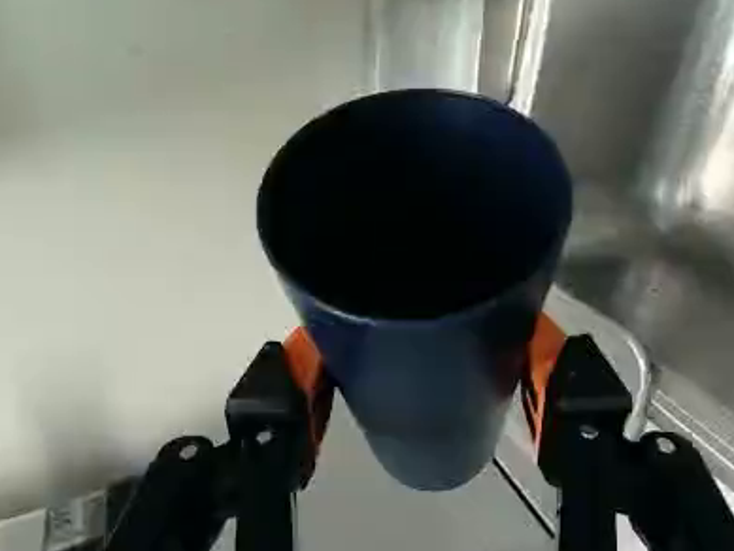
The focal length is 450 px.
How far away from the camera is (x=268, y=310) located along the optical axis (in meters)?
0.57

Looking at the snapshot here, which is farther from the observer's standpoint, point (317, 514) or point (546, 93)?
point (317, 514)

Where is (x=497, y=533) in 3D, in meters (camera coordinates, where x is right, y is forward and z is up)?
(0.121, 0.423, -0.236)

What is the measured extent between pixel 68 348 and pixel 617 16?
612mm

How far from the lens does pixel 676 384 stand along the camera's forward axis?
296 millimetres

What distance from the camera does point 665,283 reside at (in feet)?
1.21

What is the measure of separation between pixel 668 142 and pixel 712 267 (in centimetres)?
13.6

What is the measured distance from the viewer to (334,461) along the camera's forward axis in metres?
0.49

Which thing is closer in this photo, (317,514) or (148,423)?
(317,514)

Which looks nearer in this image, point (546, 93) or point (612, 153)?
point (546, 93)

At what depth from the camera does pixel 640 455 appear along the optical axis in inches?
4.62

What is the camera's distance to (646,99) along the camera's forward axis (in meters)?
0.40

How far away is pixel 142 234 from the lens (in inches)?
18.40

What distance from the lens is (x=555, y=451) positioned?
0.12 m

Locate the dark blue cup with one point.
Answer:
(421, 287)

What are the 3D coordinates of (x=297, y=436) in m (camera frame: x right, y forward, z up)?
(-0.019, 0.133, -0.044)

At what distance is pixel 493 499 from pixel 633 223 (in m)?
0.32

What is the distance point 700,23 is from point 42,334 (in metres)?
0.70
